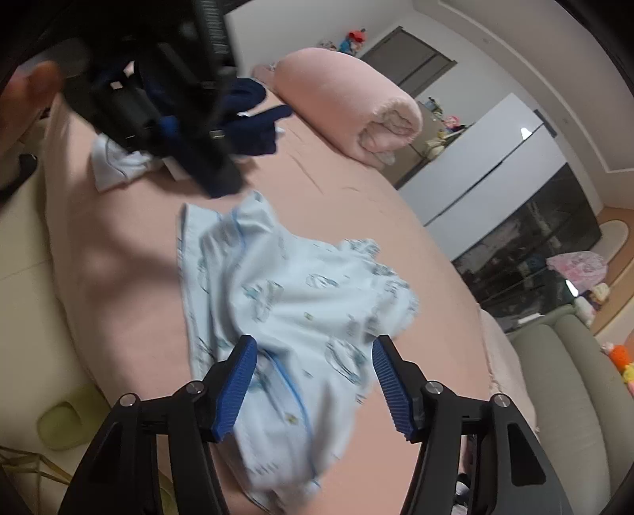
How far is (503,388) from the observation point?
576 millimetres

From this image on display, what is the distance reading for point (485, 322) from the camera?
3.095ft

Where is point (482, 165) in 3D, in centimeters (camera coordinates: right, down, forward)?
(125.5, -84.5, 141.8)

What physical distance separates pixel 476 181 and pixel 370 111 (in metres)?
1.297

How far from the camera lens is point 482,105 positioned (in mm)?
1494

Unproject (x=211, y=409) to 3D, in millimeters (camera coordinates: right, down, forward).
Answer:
(-33, 42, 65)

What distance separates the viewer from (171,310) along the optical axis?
0.534 feet

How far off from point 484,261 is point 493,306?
42.5cm

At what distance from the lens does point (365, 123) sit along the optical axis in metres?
0.739

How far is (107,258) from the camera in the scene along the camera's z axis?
142 millimetres

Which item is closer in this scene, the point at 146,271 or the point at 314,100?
the point at 146,271

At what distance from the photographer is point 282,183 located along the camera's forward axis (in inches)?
14.98

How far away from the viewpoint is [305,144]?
24.35 inches

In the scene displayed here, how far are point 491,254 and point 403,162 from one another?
3.338 feet

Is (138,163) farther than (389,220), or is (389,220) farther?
(389,220)

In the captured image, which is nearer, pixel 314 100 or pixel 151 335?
pixel 151 335

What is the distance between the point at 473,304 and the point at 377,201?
2.458 feet

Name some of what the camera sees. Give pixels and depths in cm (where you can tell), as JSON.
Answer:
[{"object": "navy garment", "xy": [253, 131]}, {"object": "green slipper", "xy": [63, 426]}, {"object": "light blue garment", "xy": [309, 300]}, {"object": "pink bed", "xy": [356, 197], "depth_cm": 60.2}, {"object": "rolled pink blanket", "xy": [356, 106], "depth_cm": 70.1}]
